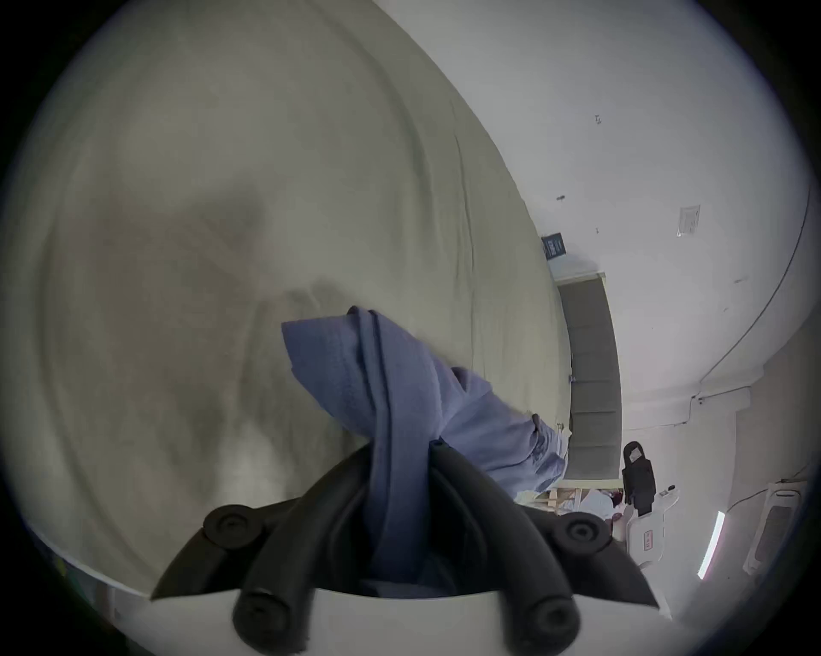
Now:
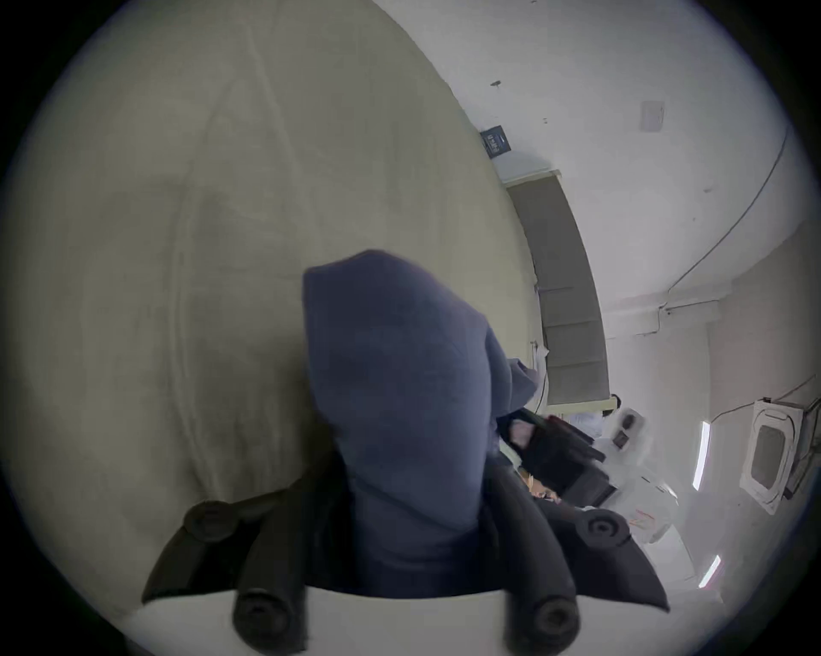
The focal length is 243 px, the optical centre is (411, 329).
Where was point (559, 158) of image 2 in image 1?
[605, 261]
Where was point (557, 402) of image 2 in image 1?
[573, 477]
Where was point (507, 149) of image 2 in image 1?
[562, 252]
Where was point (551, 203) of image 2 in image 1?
[594, 303]
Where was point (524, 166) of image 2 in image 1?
[575, 267]
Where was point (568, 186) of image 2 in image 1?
[609, 286]
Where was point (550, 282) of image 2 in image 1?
[582, 374]
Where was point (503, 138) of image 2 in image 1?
[561, 243]
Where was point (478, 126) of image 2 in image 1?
[540, 232]
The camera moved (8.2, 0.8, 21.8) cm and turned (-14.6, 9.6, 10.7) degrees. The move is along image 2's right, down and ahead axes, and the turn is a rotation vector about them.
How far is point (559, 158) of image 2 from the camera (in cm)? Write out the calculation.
Same point in image 1: (605, 261)
Lens distortion: too large to triangulate
Depth: about 92.8 cm
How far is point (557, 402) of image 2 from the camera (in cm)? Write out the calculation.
Same point in image 1: (573, 477)
Lens distortion: too large to triangulate
Depth: about 85.9 cm
